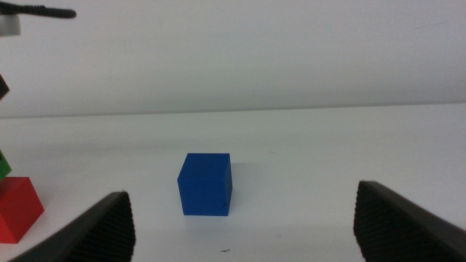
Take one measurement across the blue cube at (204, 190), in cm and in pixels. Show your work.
True span: about 6.7 cm
Opposite edges: (204, 215), (205, 153)
Span in pixels = sqrt((205 - 204)^2 + (215 - 153)^2) = 62 px
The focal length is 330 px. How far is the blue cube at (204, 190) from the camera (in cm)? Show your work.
Distance = focal length * true span / span in pixels = 330 * 6.7 / 62 = 35.7 cm
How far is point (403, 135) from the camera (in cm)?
49.7
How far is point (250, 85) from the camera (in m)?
0.638
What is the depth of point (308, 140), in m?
0.495
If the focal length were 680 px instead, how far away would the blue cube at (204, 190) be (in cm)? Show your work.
Distance = focal length * true span / span in pixels = 680 * 6.7 / 62 = 73.5 cm
